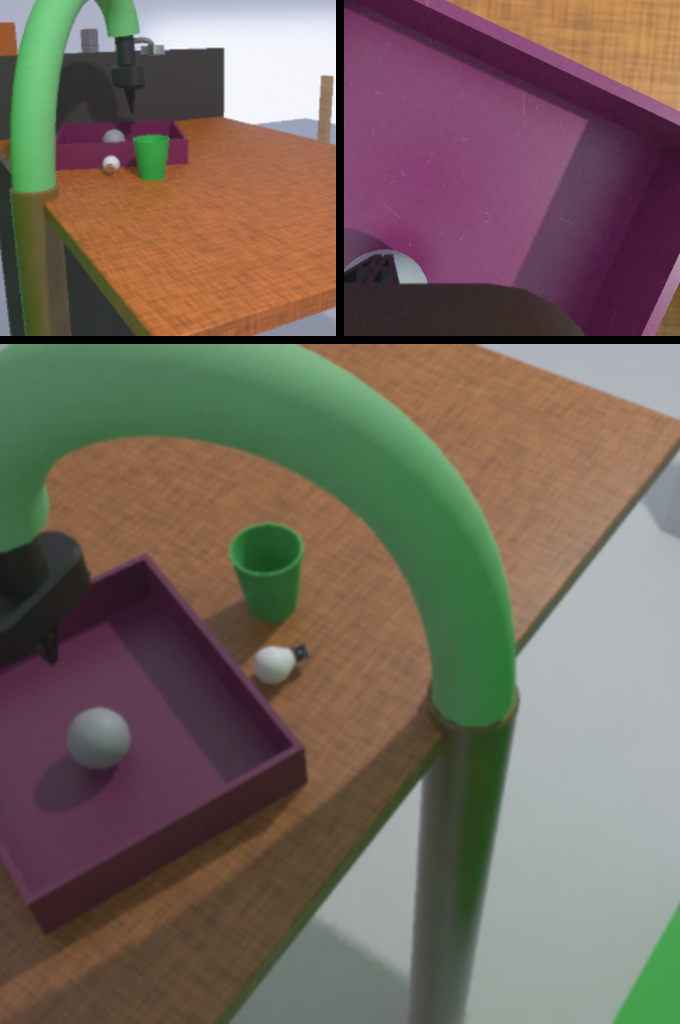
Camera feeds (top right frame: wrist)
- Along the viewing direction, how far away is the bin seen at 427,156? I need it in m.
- Roughly 0.228 meters.
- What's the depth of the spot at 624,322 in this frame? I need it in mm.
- Roughly 218 millimeters.
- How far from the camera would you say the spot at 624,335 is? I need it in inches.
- Roughly 8.4 inches.
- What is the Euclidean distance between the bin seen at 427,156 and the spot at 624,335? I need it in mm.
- Roughly 159 millimeters.
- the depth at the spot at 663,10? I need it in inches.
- Roughly 9.9 inches.
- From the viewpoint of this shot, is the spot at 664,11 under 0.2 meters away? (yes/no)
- No.
